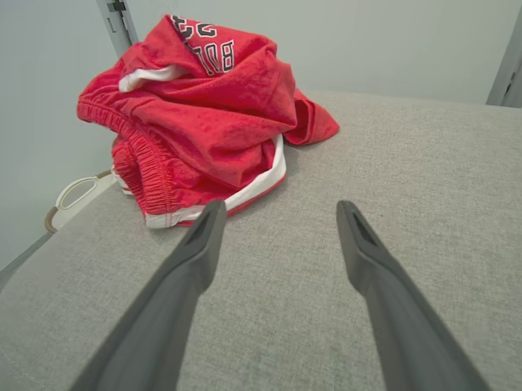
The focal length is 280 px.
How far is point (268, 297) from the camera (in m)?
0.184
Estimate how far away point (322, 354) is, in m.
0.158
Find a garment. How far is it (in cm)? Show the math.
Location: (198, 100)
Edges: (118, 178), (276, 58)
Size in pixels = √((276 - 118)² + (178 - 58)²) = 198 px
Real size ≈ 16.6 cm
Distance from the camera = focal length · real size / size in pixels = 280 · 16.6 / 198 = 23.5 cm
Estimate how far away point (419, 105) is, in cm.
37.7
